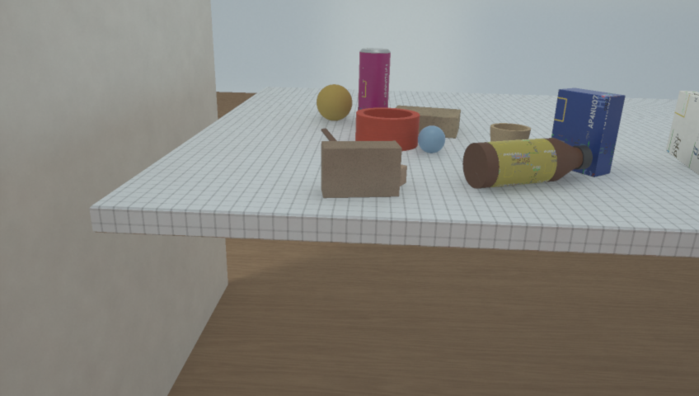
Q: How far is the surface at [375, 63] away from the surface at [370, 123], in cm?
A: 15.7 cm
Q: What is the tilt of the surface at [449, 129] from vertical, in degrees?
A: 0°
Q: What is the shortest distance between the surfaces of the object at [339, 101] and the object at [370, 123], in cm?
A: 11.2 cm
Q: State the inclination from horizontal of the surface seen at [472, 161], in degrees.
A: 90°
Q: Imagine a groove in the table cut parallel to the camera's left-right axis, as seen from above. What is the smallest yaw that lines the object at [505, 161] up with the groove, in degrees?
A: 19°
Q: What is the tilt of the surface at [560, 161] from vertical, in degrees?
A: 12°
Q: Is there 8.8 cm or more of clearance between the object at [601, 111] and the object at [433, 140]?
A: yes
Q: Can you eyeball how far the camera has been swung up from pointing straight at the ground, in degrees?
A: 70°
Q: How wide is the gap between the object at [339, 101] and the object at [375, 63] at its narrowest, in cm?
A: 2.5 cm
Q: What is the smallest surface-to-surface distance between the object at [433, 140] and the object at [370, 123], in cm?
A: 1.1 cm
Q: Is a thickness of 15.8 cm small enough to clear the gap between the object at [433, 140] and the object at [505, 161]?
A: no
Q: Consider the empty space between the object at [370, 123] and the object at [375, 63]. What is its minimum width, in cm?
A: 5.1 cm
